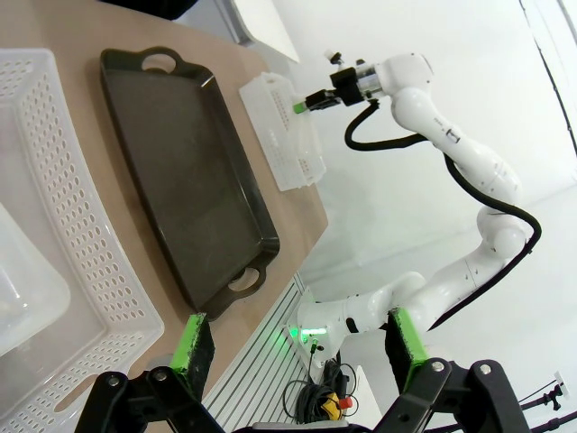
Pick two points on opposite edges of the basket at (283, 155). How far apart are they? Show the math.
Real size ≈ 28.3 cm
Edge pixels: (262, 73), (308, 185)
Size in the image = √((308 − 262)² + (185 − 73)²) = 121 px
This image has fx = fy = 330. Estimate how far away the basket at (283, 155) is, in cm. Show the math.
Distance = focal length × real size / size in the image = 330 × 28.3 / 121 = 77.2 cm
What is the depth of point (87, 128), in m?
0.33
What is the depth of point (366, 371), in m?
1.75
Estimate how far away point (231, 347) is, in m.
0.46
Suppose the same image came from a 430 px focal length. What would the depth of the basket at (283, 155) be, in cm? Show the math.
Distance = focal length × real size / size in the image = 430 × 28.3 / 121 = 100.6 cm
